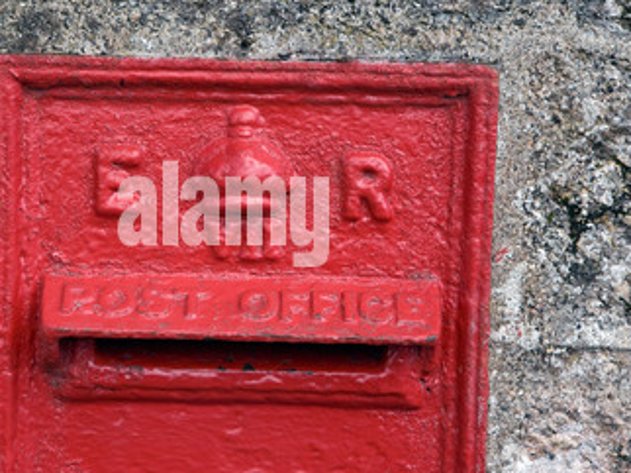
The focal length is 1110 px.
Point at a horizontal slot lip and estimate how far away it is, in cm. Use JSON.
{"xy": [238, 381], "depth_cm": 56.2}
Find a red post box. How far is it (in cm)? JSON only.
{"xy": [240, 283], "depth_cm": 54.2}
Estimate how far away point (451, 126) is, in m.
0.561
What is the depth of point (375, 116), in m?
0.560
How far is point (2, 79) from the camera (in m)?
0.558
